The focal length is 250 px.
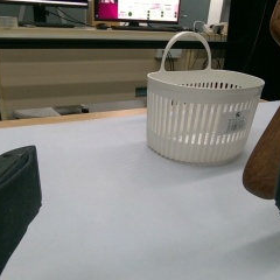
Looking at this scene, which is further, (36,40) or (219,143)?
(36,40)

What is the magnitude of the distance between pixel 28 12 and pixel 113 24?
0.602m

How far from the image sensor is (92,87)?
150.3cm

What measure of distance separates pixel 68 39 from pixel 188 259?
1.035m

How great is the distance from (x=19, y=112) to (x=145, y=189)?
4.305ft

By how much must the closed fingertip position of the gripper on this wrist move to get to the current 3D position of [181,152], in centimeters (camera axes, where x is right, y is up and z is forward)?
(4.7, -0.9, 21.6)

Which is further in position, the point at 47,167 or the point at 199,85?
the point at 199,85

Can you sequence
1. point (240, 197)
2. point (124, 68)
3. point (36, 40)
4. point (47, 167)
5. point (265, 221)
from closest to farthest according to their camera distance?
1. point (265, 221)
2. point (240, 197)
3. point (47, 167)
4. point (36, 40)
5. point (124, 68)

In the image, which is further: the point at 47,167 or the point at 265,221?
the point at 47,167

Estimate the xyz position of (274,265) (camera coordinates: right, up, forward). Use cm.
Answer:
(10.3, -9.6, 19.8)

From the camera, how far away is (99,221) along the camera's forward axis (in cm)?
22.9

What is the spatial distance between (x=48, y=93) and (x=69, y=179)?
124.4cm

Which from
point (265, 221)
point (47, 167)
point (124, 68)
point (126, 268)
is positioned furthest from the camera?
point (124, 68)

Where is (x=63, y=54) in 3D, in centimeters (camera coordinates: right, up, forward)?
(-41.3, 46.3, 134.2)

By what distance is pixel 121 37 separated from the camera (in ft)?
4.422

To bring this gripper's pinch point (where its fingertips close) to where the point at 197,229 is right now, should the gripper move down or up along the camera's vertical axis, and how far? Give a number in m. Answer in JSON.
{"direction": "down", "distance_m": 0.073}

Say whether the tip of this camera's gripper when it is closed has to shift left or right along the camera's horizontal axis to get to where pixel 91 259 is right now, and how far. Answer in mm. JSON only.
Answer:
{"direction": "left", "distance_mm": 43}

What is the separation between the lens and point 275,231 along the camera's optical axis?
231 mm

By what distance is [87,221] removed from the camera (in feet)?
0.747

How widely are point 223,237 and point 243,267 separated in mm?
31

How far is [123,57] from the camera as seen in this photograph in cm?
149.3

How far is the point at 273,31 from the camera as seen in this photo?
202 millimetres

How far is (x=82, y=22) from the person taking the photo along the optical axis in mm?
1738

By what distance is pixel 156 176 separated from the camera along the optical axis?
303 millimetres

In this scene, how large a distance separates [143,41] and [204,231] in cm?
108.8

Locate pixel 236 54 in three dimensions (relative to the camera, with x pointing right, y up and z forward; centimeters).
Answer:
(49.1, 43.9, 131.1)

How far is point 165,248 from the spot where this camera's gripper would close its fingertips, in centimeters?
12.4
